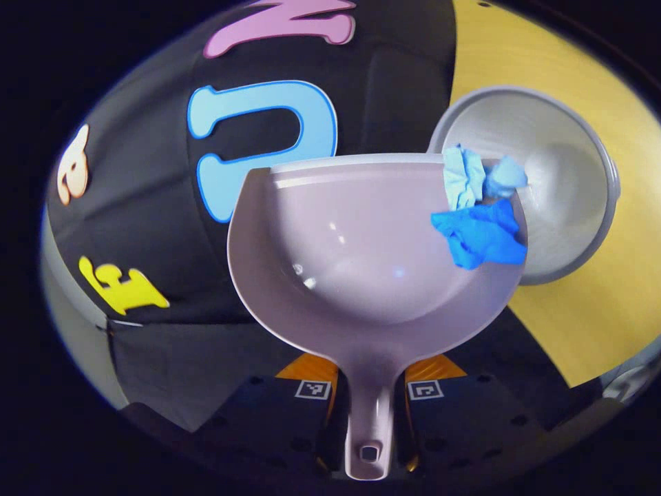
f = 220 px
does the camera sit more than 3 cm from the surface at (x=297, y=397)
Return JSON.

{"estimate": true}

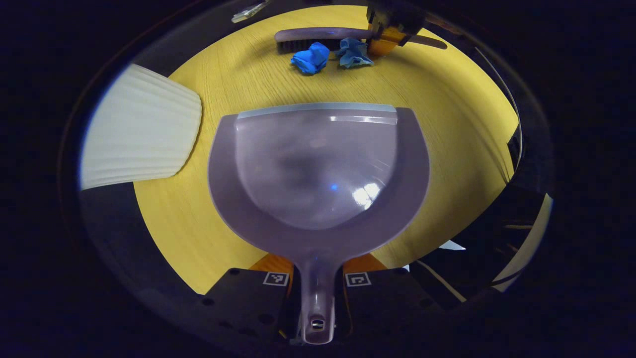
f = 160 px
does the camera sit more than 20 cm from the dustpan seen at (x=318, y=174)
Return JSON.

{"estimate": false}

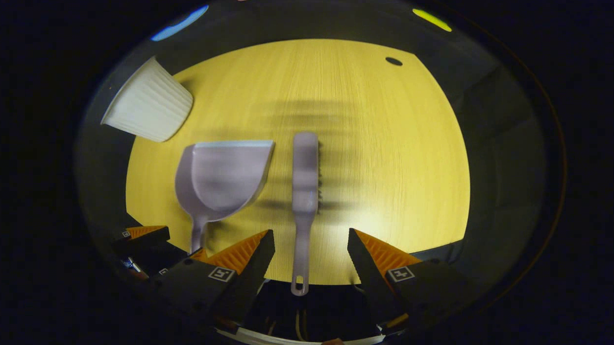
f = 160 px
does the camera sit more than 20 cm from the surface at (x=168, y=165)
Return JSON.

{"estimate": true}

